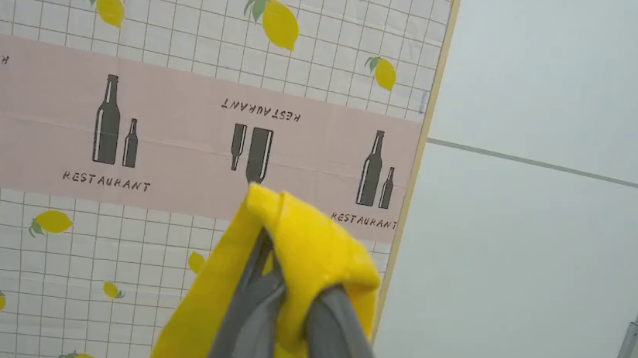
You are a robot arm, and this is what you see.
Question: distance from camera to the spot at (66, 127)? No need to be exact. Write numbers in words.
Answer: Seven hundred four millimetres.

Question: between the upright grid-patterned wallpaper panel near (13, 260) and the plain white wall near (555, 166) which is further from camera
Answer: The plain white wall.

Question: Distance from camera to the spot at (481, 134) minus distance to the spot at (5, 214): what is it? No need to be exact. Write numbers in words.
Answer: Four hundred ninety millimetres.

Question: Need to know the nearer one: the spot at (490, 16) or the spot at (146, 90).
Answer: The spot at (146, 90).

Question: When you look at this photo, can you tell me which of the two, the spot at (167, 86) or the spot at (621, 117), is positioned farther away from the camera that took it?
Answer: The spot at (621, 117).

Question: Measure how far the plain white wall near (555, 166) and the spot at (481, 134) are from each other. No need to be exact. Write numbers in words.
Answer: Three hundred five millimetres.

